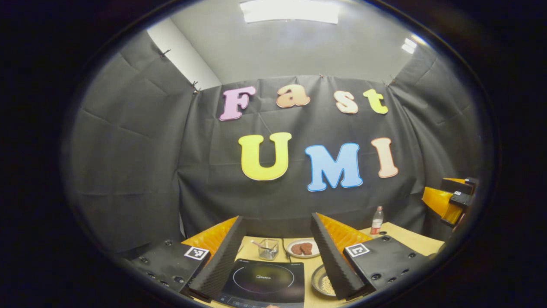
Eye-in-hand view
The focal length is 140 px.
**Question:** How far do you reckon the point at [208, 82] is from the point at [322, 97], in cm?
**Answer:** 220.6 cm

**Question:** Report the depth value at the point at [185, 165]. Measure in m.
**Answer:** 0.904 m

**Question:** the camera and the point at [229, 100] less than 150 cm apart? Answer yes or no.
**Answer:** Yes

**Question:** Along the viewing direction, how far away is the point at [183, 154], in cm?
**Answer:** 92.9 cm

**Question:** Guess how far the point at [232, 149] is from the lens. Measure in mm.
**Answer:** 936 mm

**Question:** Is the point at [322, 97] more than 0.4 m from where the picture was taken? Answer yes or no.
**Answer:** Yes

